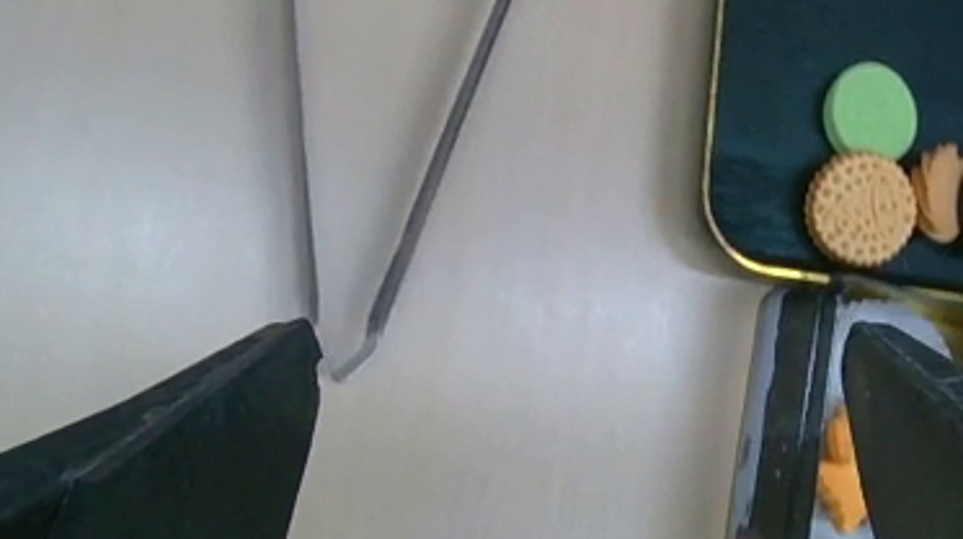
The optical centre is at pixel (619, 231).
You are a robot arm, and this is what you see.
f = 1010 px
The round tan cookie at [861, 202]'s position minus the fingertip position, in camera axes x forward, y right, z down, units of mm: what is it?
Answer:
271, 106, -28
